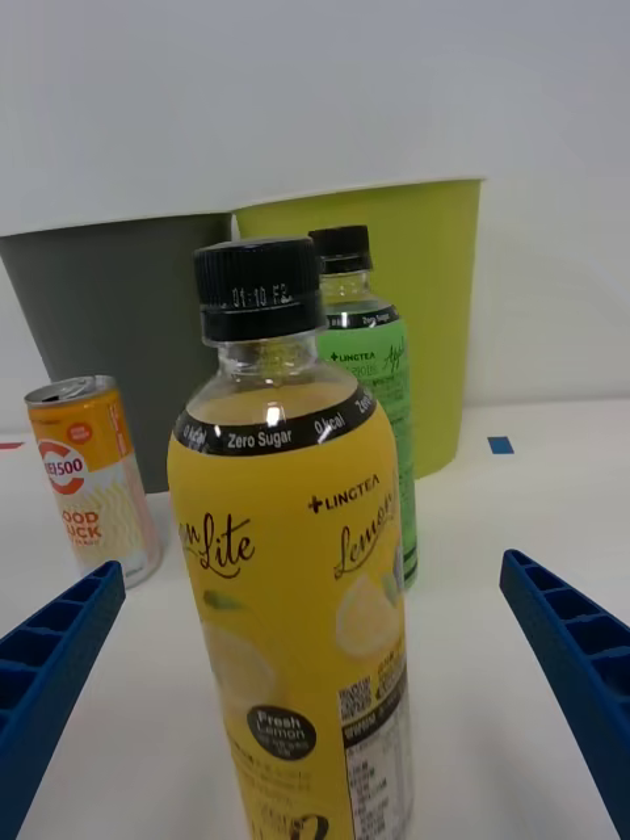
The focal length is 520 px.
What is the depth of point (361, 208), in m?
0.330
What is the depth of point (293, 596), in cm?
12.4
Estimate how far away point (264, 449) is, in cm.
11.6
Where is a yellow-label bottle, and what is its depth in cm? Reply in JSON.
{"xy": [295, 578], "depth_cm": 12.2}
